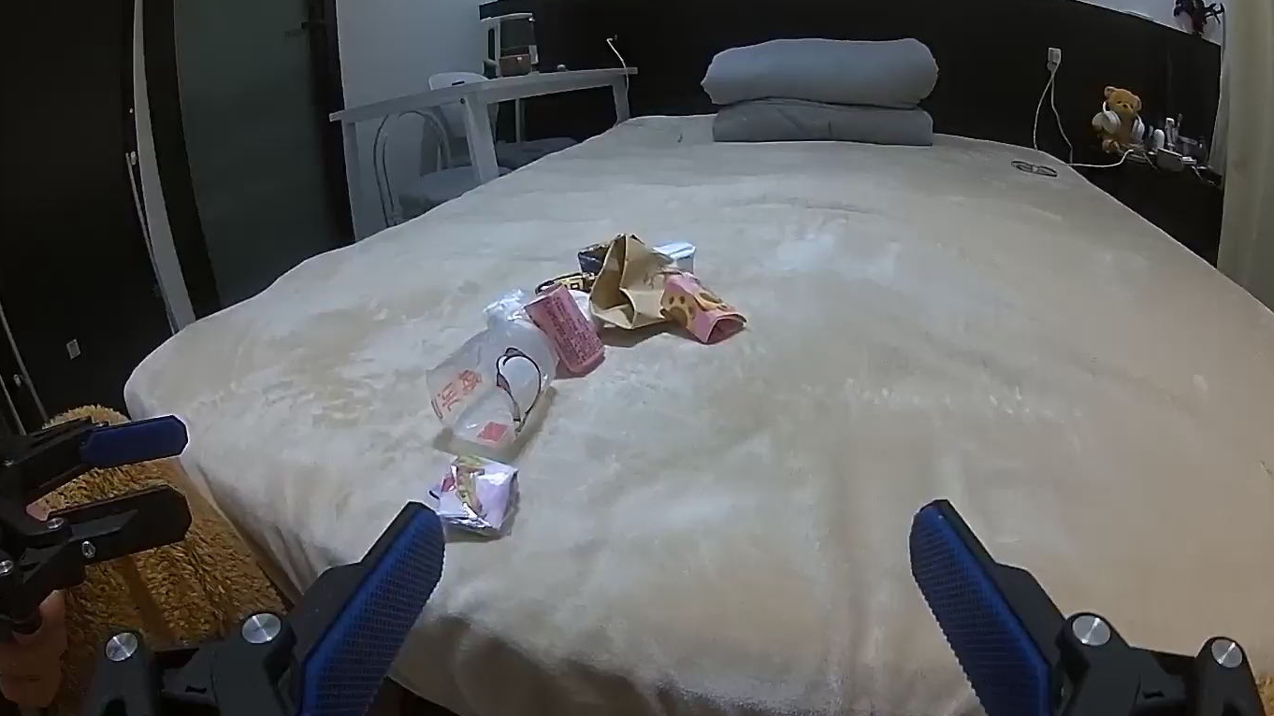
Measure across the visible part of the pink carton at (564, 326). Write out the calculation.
Physical size ≈ 7.2 cm
Edges: (541, 288), (591, 370)
Size in pixels = √((591 - 541)² + (370 - 288)²) = 96 px
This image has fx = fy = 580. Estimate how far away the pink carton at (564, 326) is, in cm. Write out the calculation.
Depth = focal length × physical size / size in pixels = 580 × 7.2 / 96 = 43.5 cm
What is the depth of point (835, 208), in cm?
75.2
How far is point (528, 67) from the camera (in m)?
1.568
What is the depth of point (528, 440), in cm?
37.6
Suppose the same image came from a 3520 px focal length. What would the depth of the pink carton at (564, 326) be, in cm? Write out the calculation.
Depth = focal length × physical size / size in pixels = 3520 × 7.2 / 96 = 264.0 cm
